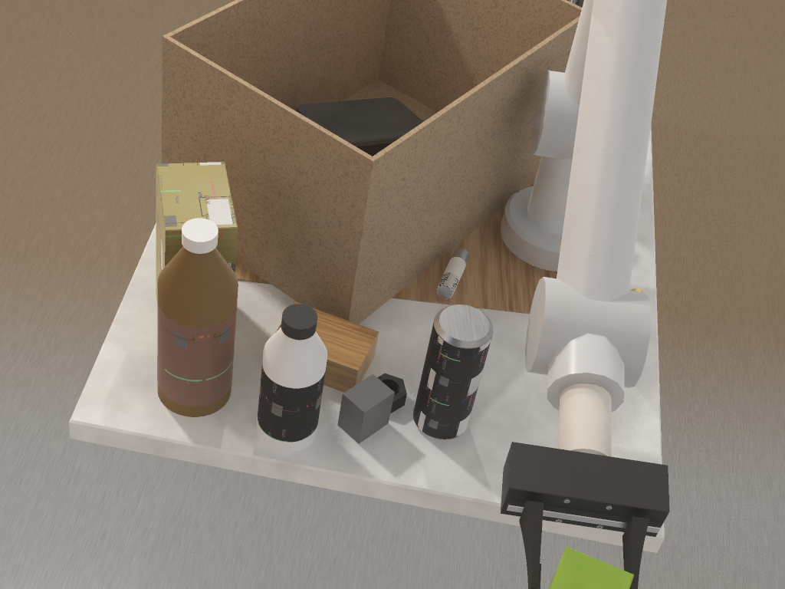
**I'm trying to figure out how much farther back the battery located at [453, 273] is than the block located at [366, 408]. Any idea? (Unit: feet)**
0.6

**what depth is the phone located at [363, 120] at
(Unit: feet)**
4.5

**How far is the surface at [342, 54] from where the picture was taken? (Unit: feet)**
4.8

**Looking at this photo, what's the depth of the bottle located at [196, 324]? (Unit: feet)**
3.4

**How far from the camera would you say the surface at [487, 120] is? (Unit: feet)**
4.1

